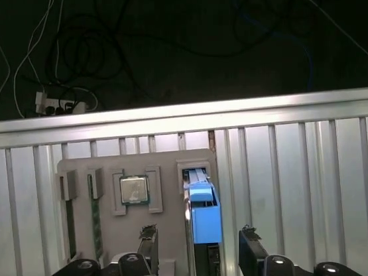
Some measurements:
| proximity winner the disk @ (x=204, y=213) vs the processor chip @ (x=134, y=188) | disk |
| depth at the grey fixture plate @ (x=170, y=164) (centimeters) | 34.1 |
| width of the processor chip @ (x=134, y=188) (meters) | 0.035 |
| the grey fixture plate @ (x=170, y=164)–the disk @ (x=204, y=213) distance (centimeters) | 15.5 |
